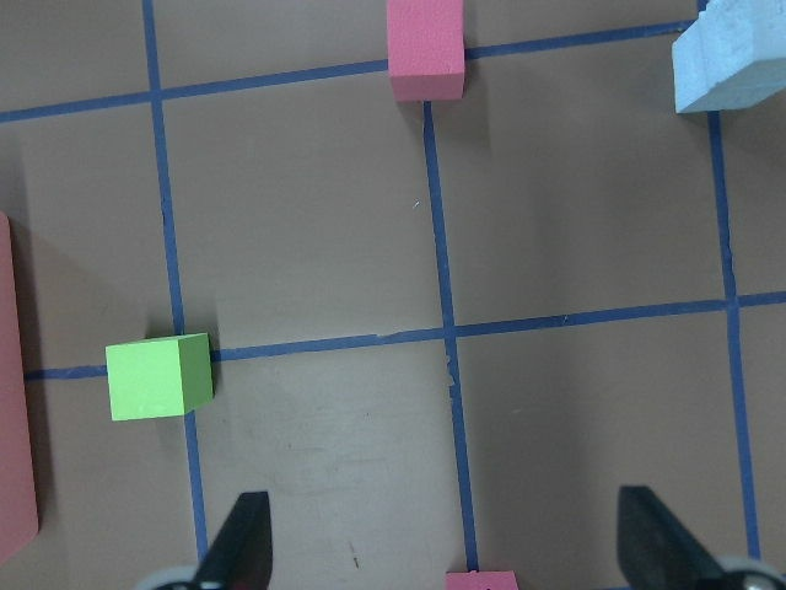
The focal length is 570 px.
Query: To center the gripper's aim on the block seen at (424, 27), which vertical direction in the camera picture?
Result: Up.
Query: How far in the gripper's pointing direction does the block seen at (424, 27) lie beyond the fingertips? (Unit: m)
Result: 0.30 m.
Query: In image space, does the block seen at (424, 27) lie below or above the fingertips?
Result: Above.
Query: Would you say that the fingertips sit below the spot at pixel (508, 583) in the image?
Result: No.
